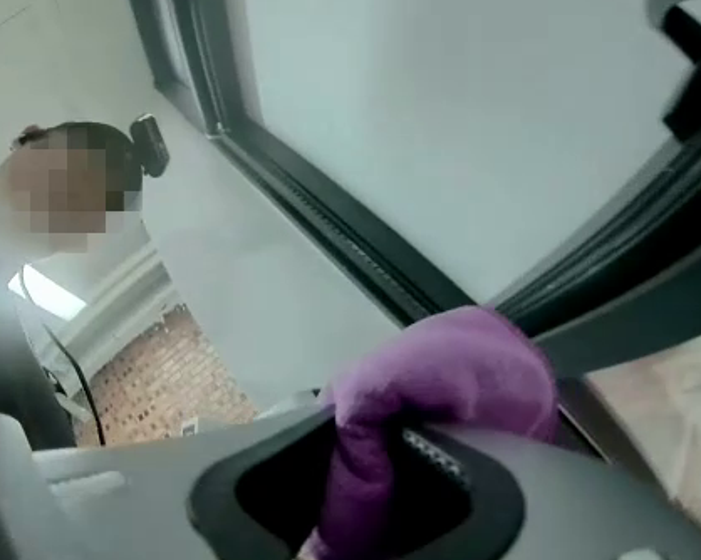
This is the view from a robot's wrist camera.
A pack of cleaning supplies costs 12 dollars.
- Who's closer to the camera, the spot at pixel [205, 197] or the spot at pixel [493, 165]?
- The spot at pixel [493, 165]
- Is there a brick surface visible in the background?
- Yes, there is a brick surface in the lower left part of the background.
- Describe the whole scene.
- A purple cloth is held at the gripper, next to a dark-framed panel that looks like a window or glass door. On the left is a person with a blurred-out face and a device on their head. Behind them are pale surfaces, a bright light and some brickwork.
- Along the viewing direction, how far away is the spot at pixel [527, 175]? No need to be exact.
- About 9in
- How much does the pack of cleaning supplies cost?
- 12 dollars
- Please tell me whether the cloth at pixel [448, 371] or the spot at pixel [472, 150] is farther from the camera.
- The spot at pixel [472, 150]
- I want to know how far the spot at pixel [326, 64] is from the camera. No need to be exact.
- About 12in
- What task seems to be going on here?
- It looks like a framed pane or panel is being wiped with a cloth.
